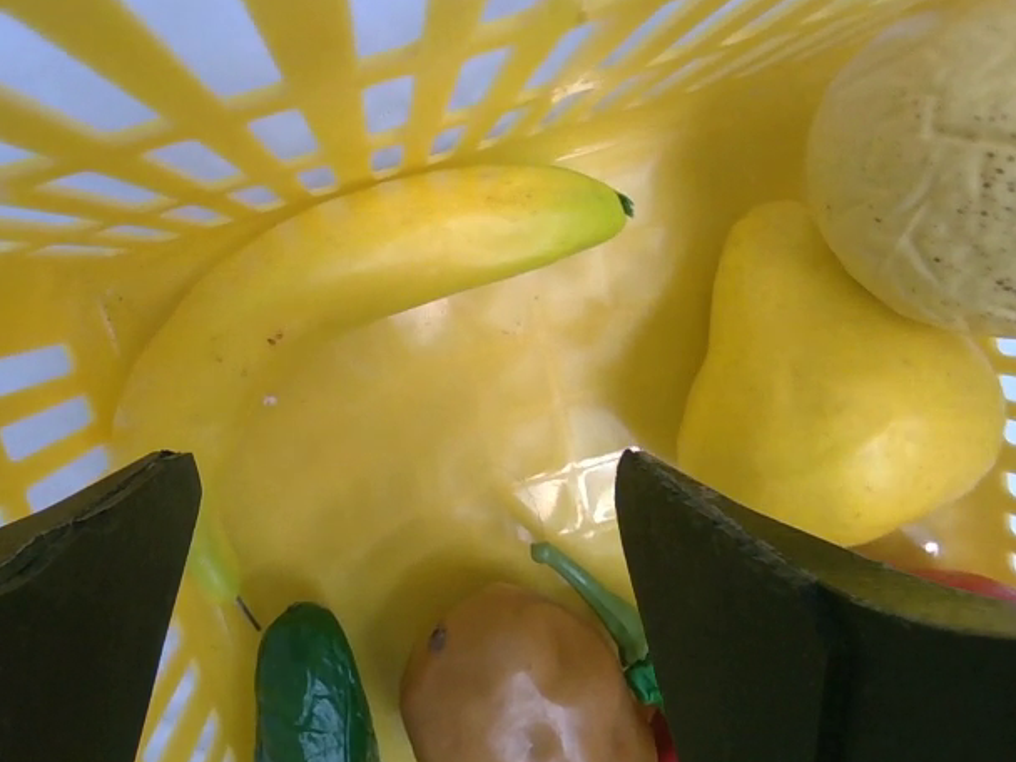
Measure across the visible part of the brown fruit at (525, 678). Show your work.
Real span ≈ 6.4 cm
Edge pixels: (403, 678), (622, 678)
Span in pixels = 622 − 403 = 219 px
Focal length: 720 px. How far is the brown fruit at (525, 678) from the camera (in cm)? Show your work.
Distance = focal length × real span ÷ span in pixels = 720 × 6.4 ÷ 219 = 21.0 cm
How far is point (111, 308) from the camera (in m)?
0.196
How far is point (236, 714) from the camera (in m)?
0.231
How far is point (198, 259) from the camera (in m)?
0.194
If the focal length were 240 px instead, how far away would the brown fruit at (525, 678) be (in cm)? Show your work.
Distance = focal length × real span ÷ span in pixels = 240 × 6.4 ÷ 219 = 7.0 cm
